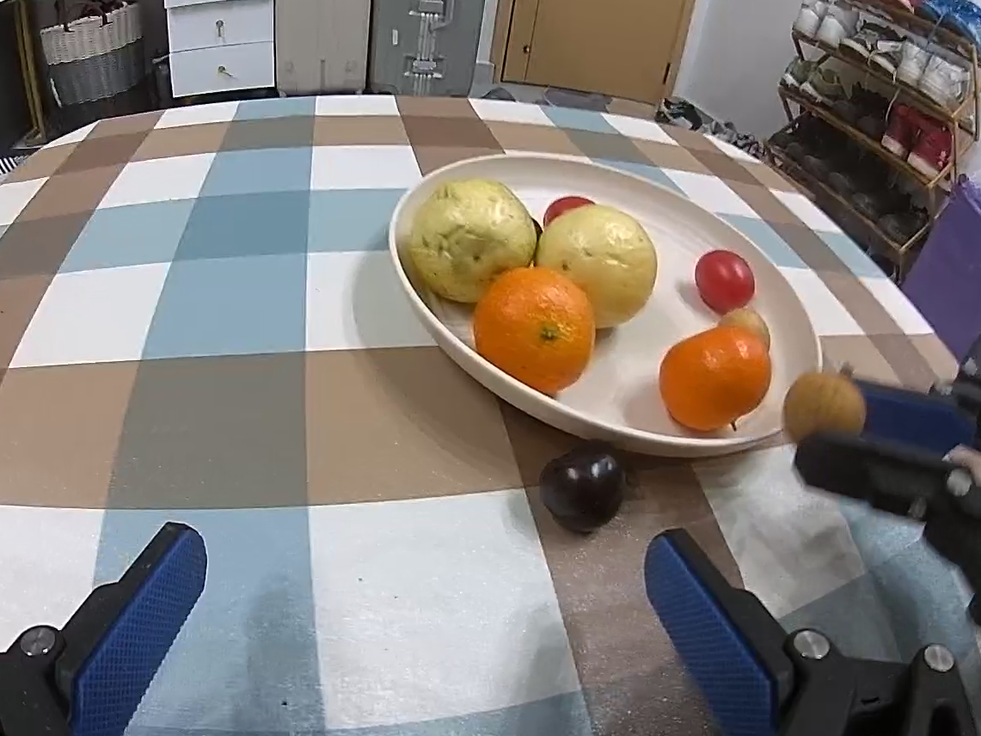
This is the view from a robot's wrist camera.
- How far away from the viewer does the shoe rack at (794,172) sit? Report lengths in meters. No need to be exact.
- 1.57 m
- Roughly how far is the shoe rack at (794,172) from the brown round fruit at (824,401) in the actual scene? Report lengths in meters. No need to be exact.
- 2.13 m
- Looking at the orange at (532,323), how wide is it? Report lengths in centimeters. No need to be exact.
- 4 cm
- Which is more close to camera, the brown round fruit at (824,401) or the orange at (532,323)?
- The brown round fruit
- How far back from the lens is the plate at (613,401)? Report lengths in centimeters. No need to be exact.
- 19 cm
